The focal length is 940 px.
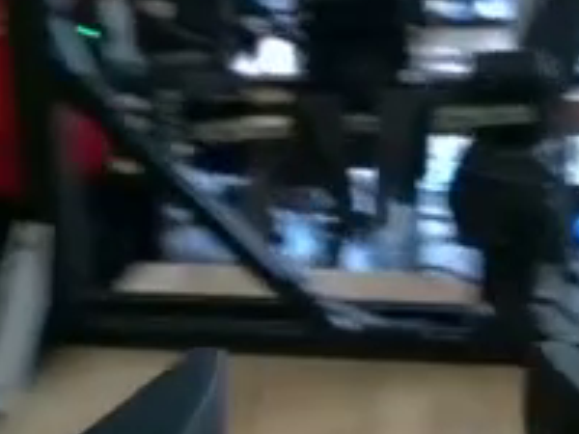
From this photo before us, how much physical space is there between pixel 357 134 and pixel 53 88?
1.012 feet

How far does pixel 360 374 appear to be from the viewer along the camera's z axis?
70.2 centimetres

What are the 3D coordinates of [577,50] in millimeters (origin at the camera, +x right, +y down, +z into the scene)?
(208, -120, 680)

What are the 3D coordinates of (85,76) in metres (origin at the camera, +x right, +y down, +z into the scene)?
(-0.151, -0.104, 0.703)

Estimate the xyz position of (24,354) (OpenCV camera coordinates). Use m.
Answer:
(-0.198, 0.103, 0.707)

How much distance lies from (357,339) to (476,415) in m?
0.12

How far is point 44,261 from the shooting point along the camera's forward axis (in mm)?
735

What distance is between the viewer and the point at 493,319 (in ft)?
2.33

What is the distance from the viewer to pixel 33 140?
2.355 ft

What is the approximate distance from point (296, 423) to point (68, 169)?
265 mm

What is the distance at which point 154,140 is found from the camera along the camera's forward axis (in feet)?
2.38

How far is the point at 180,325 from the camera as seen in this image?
76.2 centimetres

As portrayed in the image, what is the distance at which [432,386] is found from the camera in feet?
2.22

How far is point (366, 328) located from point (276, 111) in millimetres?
281

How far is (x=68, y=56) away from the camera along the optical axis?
0.70 metres

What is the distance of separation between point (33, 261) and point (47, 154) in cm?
8.4

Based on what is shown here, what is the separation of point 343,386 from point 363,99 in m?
0.27

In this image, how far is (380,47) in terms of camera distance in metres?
0.48
